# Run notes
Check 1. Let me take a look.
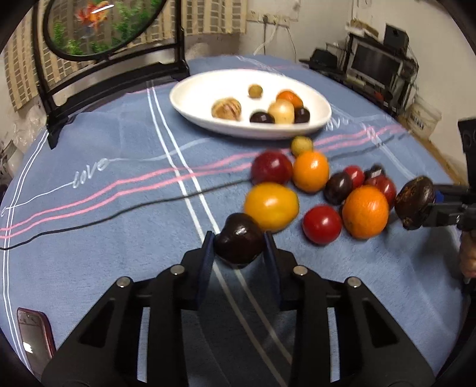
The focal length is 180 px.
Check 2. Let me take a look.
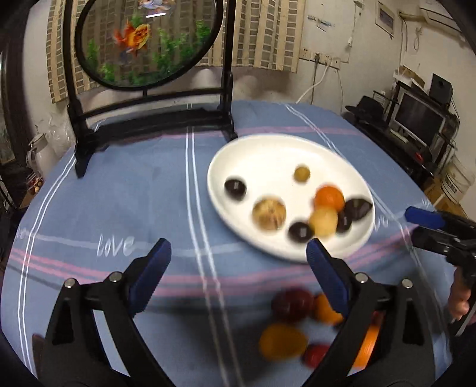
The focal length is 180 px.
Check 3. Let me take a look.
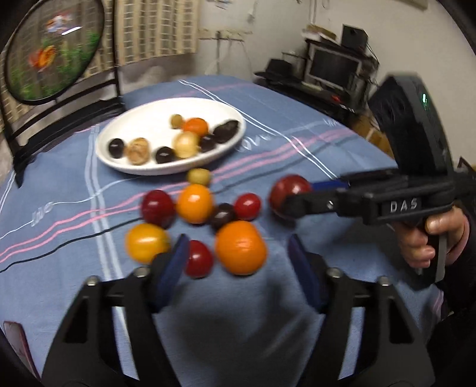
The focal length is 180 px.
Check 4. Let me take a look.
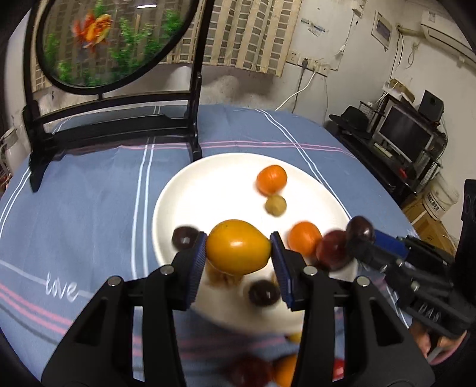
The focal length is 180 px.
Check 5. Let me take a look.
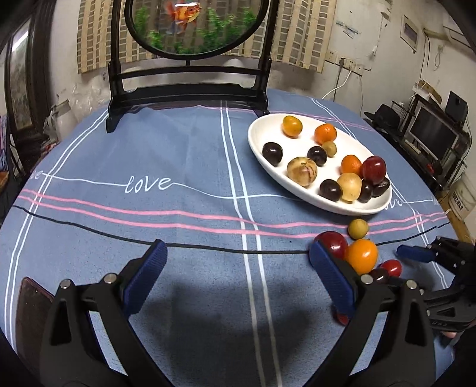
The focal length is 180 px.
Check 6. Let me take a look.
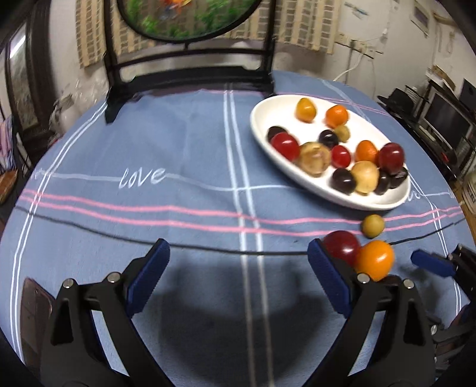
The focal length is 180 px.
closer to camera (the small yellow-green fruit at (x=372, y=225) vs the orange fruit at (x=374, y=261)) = orange fruit
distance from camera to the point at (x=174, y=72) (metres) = 0.312
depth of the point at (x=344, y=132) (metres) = 0.242
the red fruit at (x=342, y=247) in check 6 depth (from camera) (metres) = 0.116
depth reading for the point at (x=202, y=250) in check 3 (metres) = 0.140
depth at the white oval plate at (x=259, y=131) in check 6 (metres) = 0.201
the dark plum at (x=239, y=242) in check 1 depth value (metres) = 0.105
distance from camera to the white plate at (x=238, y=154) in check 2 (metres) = 0.302
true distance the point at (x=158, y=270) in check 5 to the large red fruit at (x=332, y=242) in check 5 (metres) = 0.140
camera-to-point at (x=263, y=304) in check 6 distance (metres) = 0.118
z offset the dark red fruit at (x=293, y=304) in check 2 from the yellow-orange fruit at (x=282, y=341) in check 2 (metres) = 0.025
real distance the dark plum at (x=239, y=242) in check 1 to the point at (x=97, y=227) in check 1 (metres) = 0.134
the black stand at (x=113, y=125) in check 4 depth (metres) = 0.257
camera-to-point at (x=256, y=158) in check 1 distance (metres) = 0.160
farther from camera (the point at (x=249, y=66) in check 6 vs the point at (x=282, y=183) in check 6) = point at (x=249, y=66) in check 6
